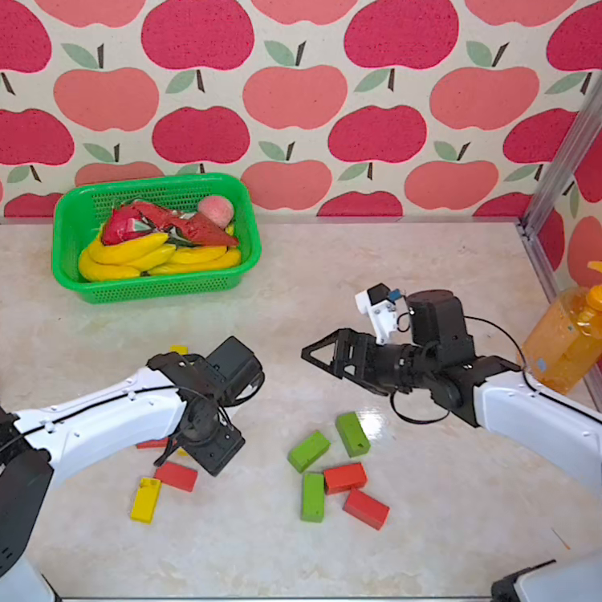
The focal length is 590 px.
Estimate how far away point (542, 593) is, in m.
0.621
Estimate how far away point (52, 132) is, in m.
1.111
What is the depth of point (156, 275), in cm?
105.5
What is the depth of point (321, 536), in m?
0.840
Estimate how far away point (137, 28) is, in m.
0.967
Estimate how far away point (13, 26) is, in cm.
95.9
